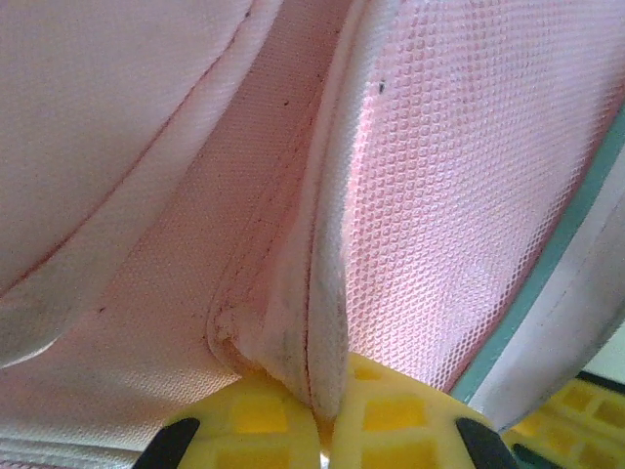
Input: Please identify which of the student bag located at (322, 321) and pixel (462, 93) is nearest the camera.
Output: The student bag located at (322, 321)
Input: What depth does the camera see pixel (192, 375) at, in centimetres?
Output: 10.3 centimetres
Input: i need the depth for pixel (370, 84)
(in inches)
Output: 3.3 inches
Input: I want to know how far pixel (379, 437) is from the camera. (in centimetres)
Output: 6.8 centimetres
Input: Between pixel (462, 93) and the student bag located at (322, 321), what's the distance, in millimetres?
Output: 68 millimetres
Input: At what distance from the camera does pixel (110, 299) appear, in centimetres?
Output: 9.3 centimetres
